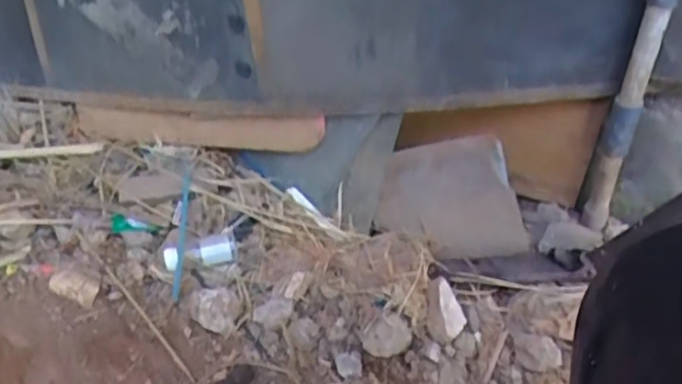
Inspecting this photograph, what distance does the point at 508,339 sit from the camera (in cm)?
83.3

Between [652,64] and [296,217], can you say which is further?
[296,217]

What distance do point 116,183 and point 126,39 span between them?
0.221m

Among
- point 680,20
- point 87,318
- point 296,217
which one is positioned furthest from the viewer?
point 296,217

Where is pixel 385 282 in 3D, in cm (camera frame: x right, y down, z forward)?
(5.8, 11.8, 86.9)

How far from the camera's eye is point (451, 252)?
932 millimetres

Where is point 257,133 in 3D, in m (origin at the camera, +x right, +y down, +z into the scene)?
(-0.125, -0.088, 1.005)

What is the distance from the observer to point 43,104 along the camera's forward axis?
116.7 centimetres

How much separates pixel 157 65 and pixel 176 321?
1.298 ft

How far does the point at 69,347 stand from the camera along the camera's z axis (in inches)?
32.31

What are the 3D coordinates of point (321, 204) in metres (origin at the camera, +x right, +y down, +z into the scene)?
(-0.030, 0.019, 1.006)

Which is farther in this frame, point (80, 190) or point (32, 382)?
point (80, 190)

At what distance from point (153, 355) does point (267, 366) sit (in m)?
0.142

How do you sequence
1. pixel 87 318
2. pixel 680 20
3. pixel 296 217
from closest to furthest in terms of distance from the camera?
pixel 680 20 → pixel 87 318 → pixel 296 217

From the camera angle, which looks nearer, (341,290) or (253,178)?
(341,290)

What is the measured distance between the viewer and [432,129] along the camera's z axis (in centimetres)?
90.3

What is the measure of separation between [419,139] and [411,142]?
0.048ft

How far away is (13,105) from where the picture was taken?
1174 mm

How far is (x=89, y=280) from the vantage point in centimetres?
92.5

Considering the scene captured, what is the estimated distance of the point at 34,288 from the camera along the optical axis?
0.897m

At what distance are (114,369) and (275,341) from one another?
19.5 cm

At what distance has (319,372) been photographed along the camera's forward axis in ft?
2.658

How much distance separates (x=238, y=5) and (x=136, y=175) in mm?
313
